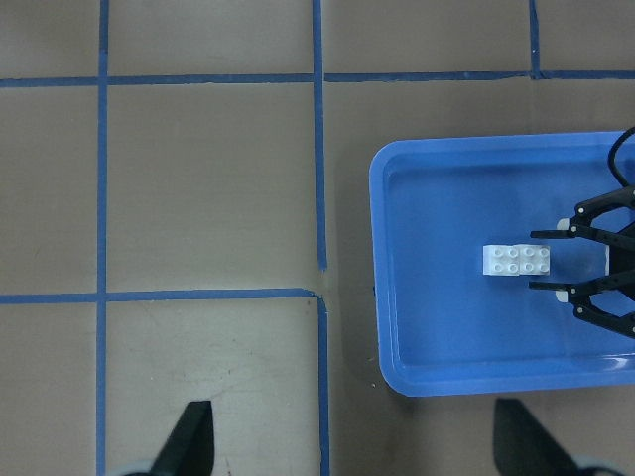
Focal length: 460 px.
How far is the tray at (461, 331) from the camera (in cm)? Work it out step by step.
Real size ≈ 26.2 cm
Opposite edges: (494, 137), (509, 390)
Size in pixels = √((509 − 494)² + (390 − 137)²) = 253 px
Depth = focal length × real size ÷ size in pixels = 460 × 26.2 ÷ 253 = 47.6 cm
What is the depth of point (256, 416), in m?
0.497
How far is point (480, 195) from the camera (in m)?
0.510
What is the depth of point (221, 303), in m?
0.503
